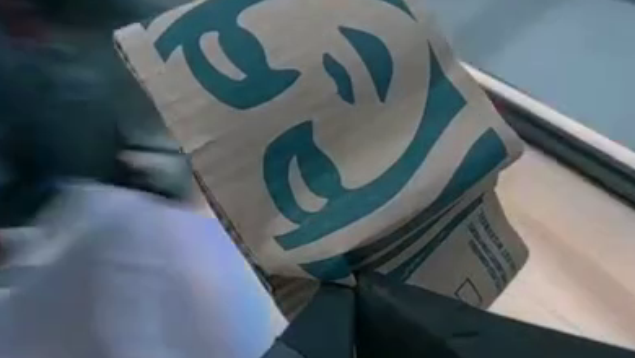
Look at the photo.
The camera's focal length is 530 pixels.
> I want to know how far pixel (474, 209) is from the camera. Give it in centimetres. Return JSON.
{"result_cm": 12.0}
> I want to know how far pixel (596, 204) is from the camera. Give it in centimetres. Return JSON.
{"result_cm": 43.5}
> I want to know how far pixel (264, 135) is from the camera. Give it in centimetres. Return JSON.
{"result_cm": 10.4}
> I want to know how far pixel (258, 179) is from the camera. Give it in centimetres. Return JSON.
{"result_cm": 10.3}
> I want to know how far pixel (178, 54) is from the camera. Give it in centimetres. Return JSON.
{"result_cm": 10.6}
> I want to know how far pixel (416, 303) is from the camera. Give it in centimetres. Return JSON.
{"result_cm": 7.8}
